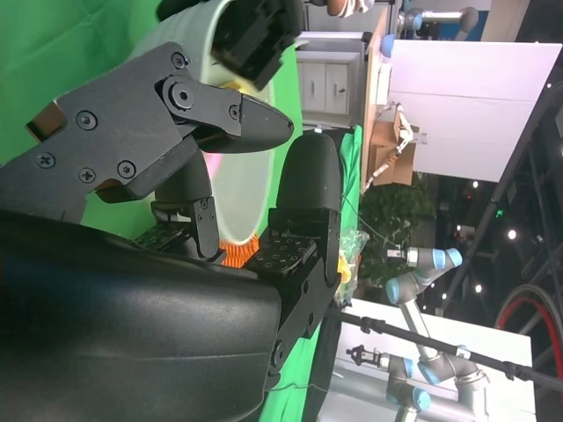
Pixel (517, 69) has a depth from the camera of 2.27 m.
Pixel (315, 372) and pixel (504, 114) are 2.35 m apart.
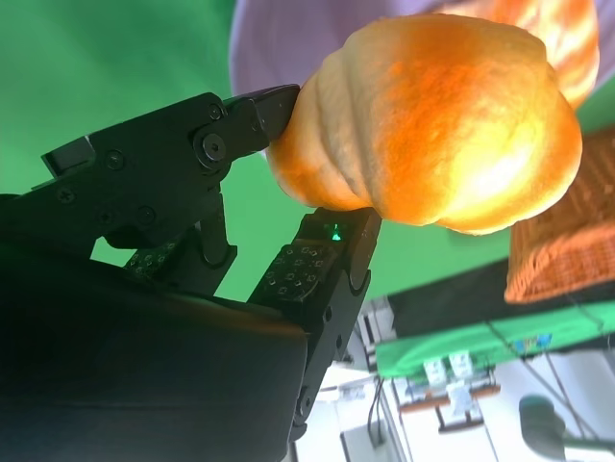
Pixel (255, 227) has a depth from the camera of 0.30 m.
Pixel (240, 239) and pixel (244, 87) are 0.16 m apart.
